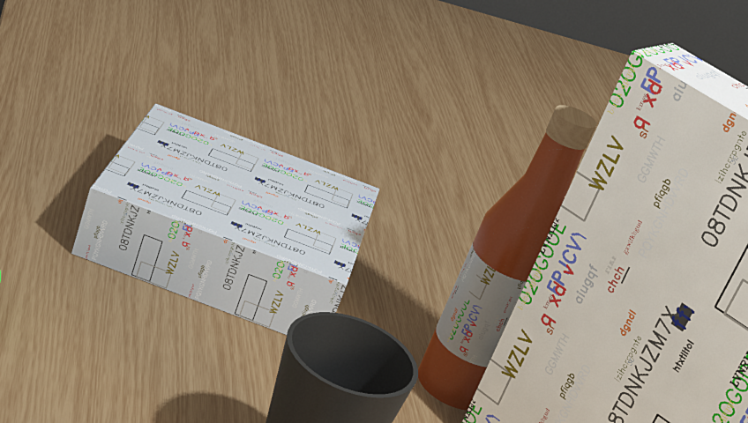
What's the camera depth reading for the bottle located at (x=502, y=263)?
40.1 inches
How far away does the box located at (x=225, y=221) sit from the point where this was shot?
42.2 inches
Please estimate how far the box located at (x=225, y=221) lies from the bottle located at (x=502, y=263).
8.1 inches
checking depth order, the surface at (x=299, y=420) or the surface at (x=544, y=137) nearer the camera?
the surface at (x=299, y=420)
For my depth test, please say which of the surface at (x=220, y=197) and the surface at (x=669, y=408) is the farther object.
the surface at (x=220, y=197)
